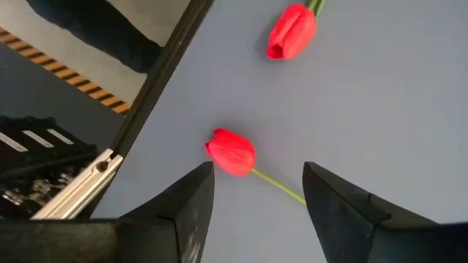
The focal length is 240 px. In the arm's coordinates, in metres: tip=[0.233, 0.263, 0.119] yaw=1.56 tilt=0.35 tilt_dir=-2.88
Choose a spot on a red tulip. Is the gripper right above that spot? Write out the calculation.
Red tulip: pixel (232, 153)
Going straight down, the gripper lands at: (260, 148)
Error right in the image ~ -0.024 m
Error up in the image ~ -0.002 m
Image right, in the arm's axes = (cos(yaw), sin(yaw)) = (cos(1.56), sin(1.56)) = (0.011, 1.000)
Image up, in the arm's axes = (-sin(yaw), cos(yaw)) = (-1.000, 0.011)
Move = error right * image right + error up * image up = -0.024 * (0.011, 1.000) + (-0.002) * (-1.000, 0.011) = (0.002, -0.024) m
Goal = tip + move = (0.233, 0.263) + (0.002, -0.024) = (0.235, 0.239) m
Length of the move = sqrt(0.002**2 + (-0.024)**2) = 0.024 m
Lined up (within 0.02 m)? 0.024 >= 0.02, so no
